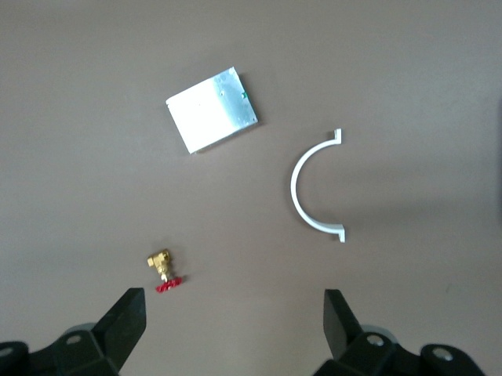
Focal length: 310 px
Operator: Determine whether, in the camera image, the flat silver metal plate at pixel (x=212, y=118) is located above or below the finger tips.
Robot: above
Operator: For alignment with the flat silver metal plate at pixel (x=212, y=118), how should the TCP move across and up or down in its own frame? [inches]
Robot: left by 2 inches and up by 6 inches
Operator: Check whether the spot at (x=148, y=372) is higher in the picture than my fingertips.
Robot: no
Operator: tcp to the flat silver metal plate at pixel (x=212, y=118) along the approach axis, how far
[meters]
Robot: about 0.37 meters
